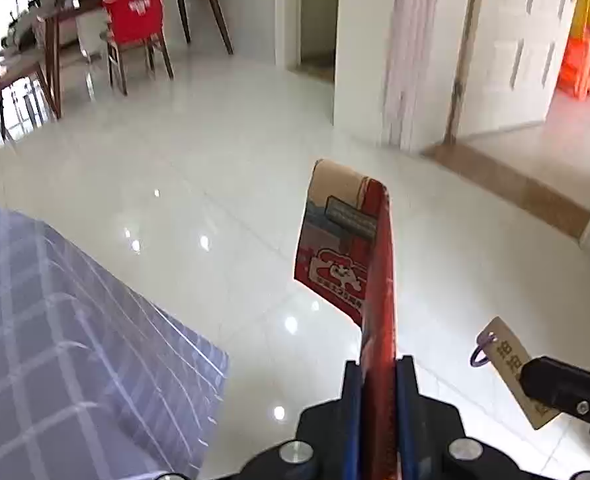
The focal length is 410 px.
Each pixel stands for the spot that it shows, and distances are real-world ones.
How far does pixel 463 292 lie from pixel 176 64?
2.84 m

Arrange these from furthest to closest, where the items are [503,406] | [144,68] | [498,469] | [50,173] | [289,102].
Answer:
[144,68] → [289,102] → [50,173] → [503,406] → [498,469]

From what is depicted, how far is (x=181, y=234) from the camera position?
1.35m

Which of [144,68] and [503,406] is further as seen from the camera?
[144,68]

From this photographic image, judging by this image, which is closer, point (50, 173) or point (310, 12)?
point (50, 173)

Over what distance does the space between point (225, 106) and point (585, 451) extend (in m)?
2.21

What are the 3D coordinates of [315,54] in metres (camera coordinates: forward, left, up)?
(2.751, -0.104, 1.347)

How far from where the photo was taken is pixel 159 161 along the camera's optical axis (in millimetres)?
1745

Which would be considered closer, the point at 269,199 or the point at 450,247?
the point at 450,247

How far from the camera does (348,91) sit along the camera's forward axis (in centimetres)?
170.3

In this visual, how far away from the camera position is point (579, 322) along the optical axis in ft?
3.11

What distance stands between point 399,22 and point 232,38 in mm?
1941

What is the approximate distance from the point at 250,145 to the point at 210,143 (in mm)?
203

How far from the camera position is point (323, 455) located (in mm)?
76

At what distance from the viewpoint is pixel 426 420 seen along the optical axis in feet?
0.27

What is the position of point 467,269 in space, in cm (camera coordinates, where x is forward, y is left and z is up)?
(114.2, -51.5, -8.7)

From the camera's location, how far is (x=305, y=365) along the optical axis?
3.100ft

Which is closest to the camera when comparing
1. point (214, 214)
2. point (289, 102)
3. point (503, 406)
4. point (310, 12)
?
point (503, 406)

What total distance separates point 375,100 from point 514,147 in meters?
0.75

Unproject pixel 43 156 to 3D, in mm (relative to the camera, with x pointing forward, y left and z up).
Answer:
(1970, 1459, 486)

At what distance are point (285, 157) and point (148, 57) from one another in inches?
81.11

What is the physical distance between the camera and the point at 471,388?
84.9cm

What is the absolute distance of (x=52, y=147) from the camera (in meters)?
2.04
